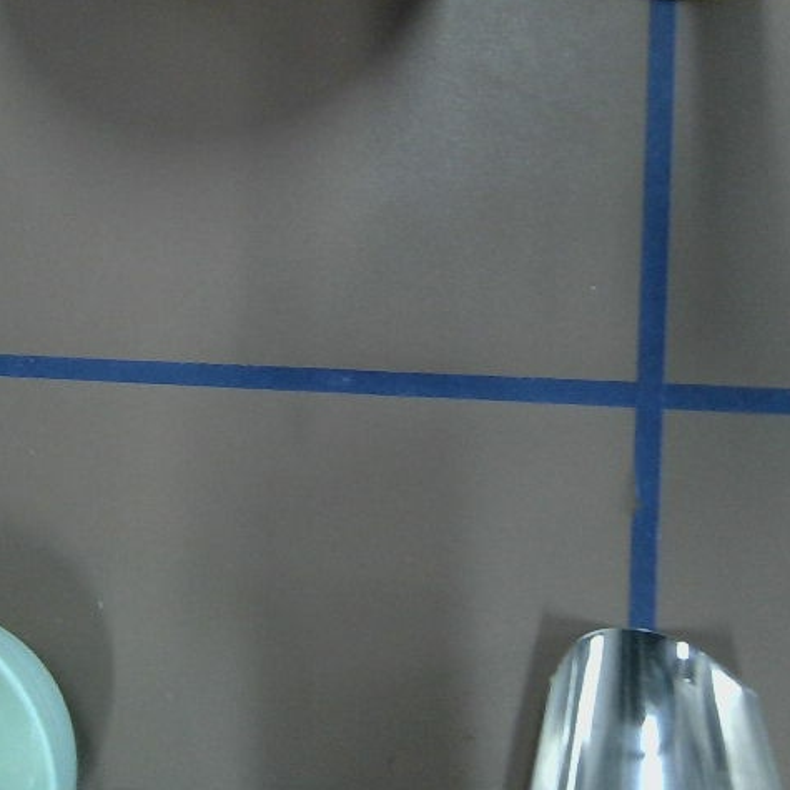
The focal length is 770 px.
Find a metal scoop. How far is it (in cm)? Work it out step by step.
Pixel: (646, 714)
Edge pixels: (546, 709), (759, 709)
Size in pixels = 759 − 546 = 213 px
Real size ≈ 7.9 cm
Distance from the camera = focal length × real size / size in pixels = 770 × 7.9 / 213 = 28.6 cm
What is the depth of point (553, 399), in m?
0.307
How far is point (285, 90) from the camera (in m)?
0.331
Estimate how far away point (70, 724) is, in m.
0.326
